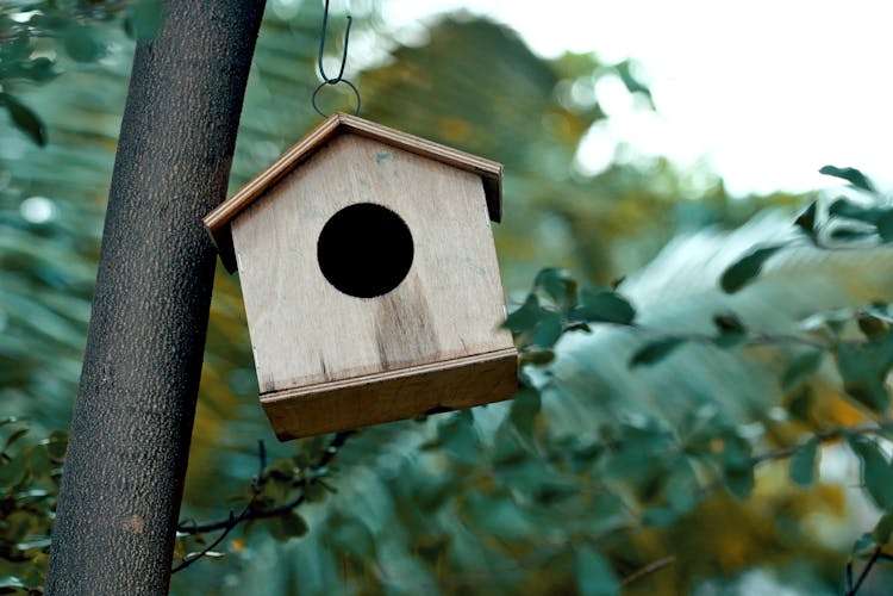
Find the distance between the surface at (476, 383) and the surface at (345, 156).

15.1 cm

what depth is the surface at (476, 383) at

94.9 cm

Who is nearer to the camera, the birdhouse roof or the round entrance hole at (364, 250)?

The birdhouse roof

